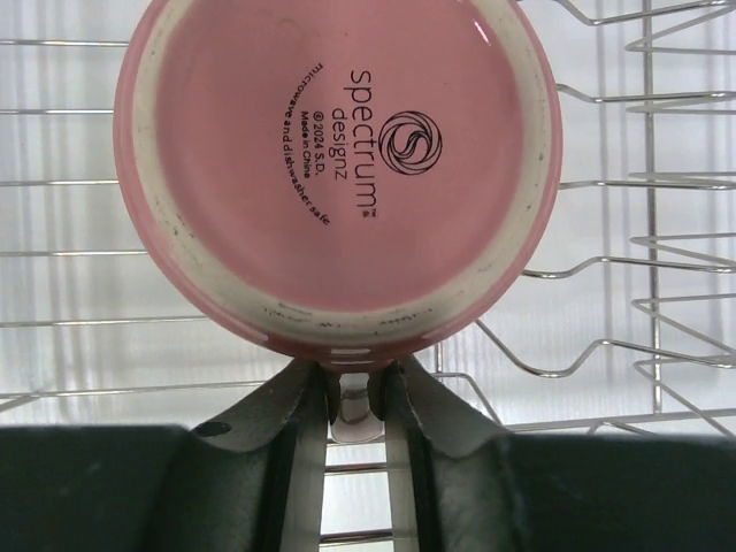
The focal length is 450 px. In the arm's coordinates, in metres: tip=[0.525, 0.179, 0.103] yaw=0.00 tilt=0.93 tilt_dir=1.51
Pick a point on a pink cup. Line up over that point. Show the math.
Pink cup: pixel (338, 166)
Where the gripper would land: (356, 341)
Offset right in the picture ≈ -0.008 m
Offset up in the picture ≈ 0.042 m
Picture right, in the arm's axes = (cos(yaw), sin(yaw)) = (cos(0.00), sin(0.00)) = (1.000, 0.000)
Picture up, in the arm's axes = (-sin(yaw), cos(yaw)) = (0.000, 1.000)
Move = offset right * picture right + offset up * picture up = -0.008 * (1.000, 0.000) + 0.042 * (0.000, 1.000) = (-0.008, 0.042) m
New position = tip + move = (0.525, 0.179) + (-0.008, 0.042) = (0.517, 0.221) m
Length of the move = sqrt((-0.008)^2 + 0.042^2) = 0.043 m
Lined up before the move (within 0.02 m)? 0.043 >= 0.02, so no
